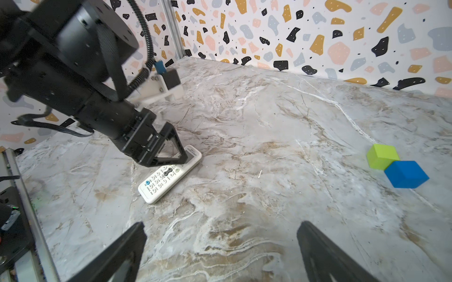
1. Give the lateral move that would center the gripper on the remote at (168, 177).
It's 0.101 m to the left.
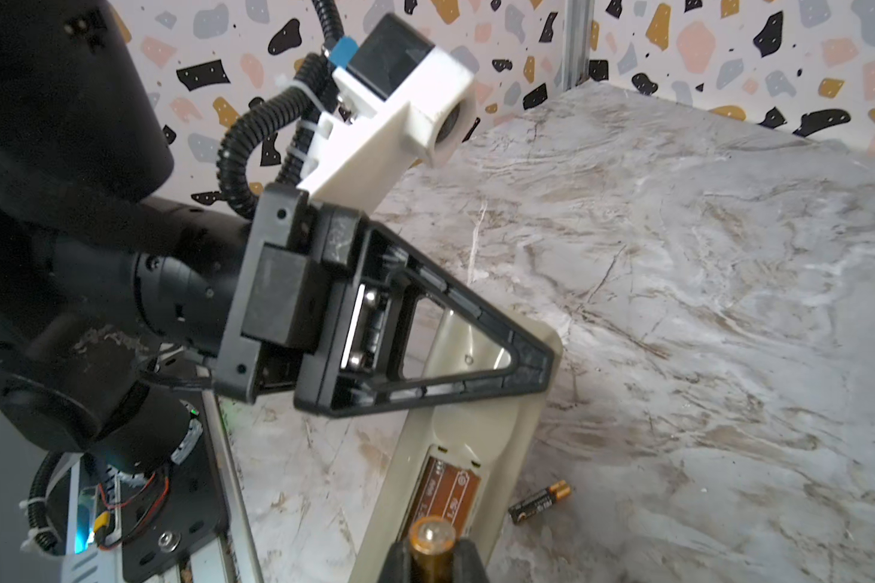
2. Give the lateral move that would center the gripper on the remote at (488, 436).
It's 0.023 m to the right.
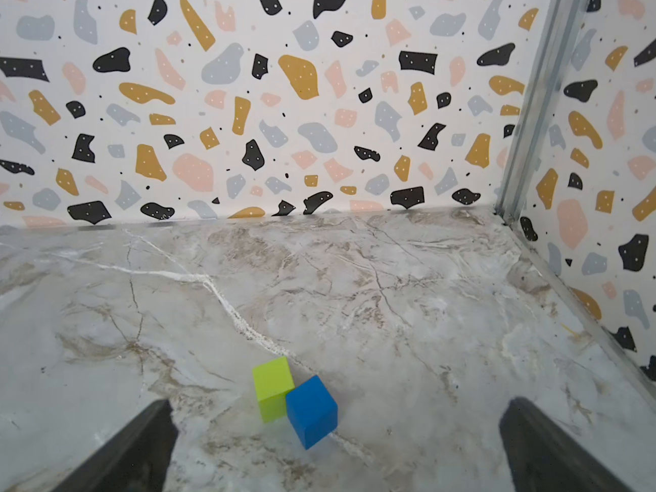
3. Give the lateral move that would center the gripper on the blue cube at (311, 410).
It's 0.019 m to the left.
